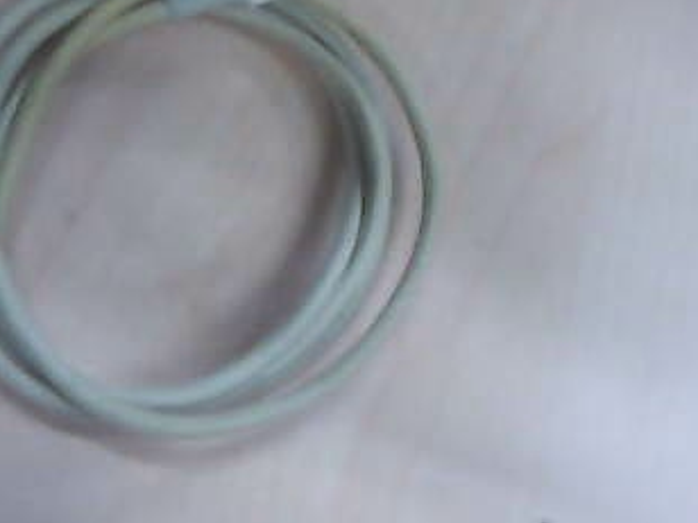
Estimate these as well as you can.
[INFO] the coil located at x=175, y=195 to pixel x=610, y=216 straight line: 81 mm.
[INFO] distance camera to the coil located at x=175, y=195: 170 mm.
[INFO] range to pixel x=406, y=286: 177 mm.
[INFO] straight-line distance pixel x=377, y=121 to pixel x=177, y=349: 52 mm.
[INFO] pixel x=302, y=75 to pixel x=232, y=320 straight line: 45 mm.
